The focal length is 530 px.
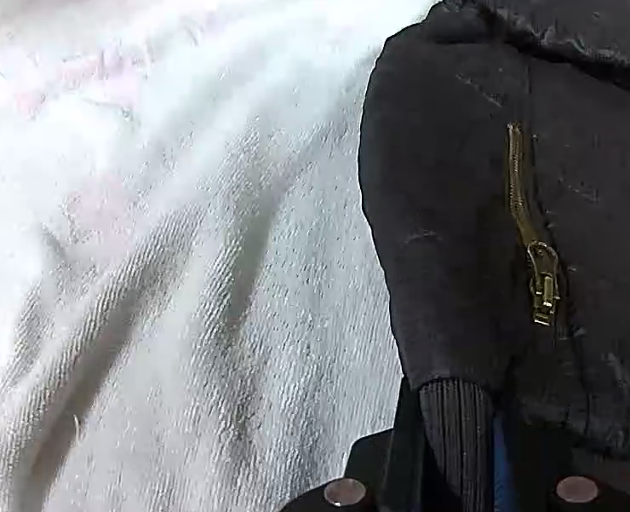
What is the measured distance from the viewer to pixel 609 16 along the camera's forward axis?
32.5 centimetres

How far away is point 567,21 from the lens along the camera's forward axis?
312mm

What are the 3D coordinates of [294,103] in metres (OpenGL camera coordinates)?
(-0.013, 0.080, -0.270)

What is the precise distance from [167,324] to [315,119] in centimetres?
13.2

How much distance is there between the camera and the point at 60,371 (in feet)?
0.596

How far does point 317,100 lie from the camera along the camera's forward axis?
0.274 meters

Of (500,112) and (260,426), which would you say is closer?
(260,426)

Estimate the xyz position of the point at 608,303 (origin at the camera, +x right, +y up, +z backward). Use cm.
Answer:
(12.1, -2.1, -19.2)

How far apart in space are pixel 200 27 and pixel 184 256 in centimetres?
17.7

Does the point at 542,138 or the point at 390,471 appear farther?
the point at 542,138

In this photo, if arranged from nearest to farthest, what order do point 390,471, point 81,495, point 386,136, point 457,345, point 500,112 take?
point 390,471
point 457,345
point 81,495
point 386,136
point 500,112

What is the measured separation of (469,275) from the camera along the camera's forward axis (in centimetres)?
15.4

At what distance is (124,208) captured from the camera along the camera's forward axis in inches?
8.72

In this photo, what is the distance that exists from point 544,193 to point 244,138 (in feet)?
0.483

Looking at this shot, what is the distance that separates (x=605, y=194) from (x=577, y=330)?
3.77 inches

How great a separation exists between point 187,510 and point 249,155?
0.157 m

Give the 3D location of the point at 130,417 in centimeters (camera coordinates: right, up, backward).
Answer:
(-6.9, -5.6, -17.5)

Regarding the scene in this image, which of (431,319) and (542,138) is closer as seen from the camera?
(431,319)

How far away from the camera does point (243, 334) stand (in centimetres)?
19.3

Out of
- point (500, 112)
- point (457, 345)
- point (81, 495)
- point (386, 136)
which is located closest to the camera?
point (457, 345)

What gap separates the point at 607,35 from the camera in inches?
12.12

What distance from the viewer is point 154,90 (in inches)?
10.60

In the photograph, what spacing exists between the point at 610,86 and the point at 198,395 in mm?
321
